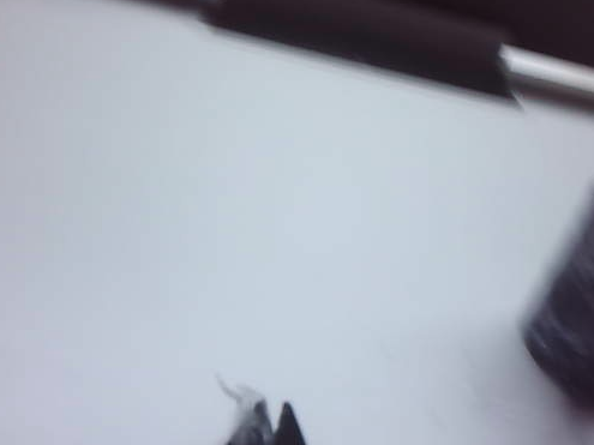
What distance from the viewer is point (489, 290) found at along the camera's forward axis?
1.164ft

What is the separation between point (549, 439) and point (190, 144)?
0.989 ft

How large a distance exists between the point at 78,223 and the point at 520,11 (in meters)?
0.61

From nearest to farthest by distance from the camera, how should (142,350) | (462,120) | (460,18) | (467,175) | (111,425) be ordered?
(111,425)
(142,350)
(467,175)
(462,120)
(460,18)

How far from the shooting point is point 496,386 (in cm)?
29.2

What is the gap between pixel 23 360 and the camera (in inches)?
9.74

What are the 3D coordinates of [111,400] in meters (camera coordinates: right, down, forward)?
(-0.080, 0.076, 0.241)

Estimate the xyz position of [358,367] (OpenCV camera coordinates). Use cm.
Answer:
(3.2, 7.5, 28.2)

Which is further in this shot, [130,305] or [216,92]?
[216,92]

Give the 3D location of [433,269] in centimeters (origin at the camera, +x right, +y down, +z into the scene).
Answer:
(9.1, 3.1, 36.0)

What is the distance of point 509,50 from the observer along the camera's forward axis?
2.273ft

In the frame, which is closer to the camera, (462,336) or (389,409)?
(389,409)

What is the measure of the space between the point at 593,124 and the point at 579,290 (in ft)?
1.49

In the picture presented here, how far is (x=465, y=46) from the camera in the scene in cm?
68.1

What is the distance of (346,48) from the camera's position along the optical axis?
0.65m

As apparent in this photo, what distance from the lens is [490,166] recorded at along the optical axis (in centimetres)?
49.8

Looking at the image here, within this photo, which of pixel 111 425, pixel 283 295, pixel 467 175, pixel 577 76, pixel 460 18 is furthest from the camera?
pixel 577 76

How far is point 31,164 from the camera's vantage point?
354mm

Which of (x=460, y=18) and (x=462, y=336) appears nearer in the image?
(x=462, y=336)

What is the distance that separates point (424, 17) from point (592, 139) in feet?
0.81

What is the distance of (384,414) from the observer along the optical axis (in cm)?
26.4

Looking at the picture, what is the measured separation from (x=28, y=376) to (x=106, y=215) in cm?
11.4

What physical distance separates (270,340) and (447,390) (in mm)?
96
